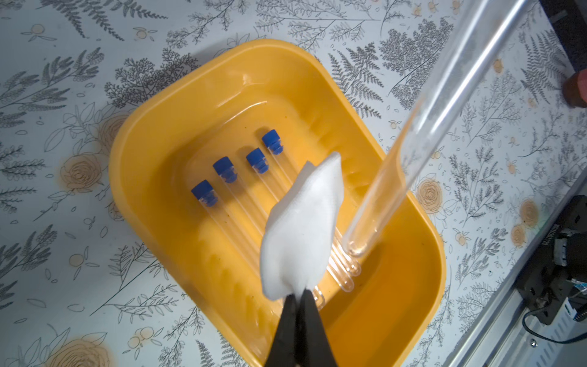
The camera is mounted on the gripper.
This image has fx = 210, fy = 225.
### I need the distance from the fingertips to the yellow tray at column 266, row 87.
Distance is 166 millimetres.

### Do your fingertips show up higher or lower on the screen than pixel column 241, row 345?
In the photo, the fingertips appear higher than pixel column 241, row 345.

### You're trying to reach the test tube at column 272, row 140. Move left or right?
Should be left.

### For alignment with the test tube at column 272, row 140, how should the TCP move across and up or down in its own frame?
The alignment correction needed for the test tube at column 272, row 140 in the gripper's frame is 22 millimetres left and 33 millimetres up.

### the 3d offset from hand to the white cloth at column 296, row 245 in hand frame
Estimate: 0 millimetres right, 24 millimetres up and 6 millimetres forward.

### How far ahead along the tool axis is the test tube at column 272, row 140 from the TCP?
Around 127 millimetres to go.

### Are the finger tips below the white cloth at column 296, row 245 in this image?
Yes.

